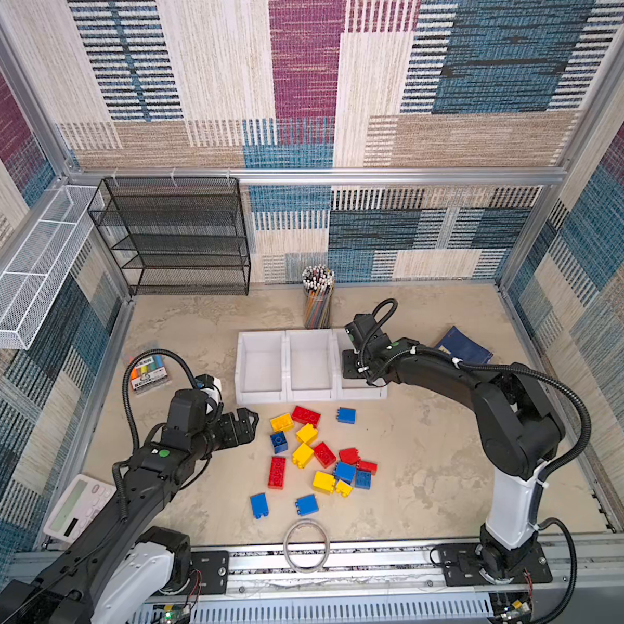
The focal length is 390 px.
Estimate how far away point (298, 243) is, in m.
1.151
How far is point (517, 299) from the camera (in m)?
1.209
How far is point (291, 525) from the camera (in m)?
0.789
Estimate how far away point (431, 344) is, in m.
1.082
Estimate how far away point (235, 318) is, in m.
1.161
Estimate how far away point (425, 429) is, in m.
0.933
